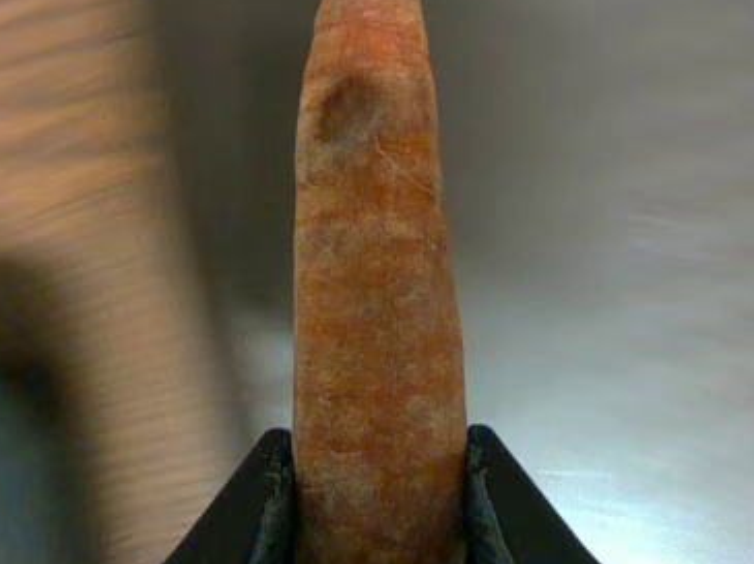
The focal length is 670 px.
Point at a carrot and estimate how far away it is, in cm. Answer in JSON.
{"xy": [379, 350], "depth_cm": 8.2}
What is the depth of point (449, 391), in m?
0.084
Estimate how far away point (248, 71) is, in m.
0.190
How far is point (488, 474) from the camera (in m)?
0.077
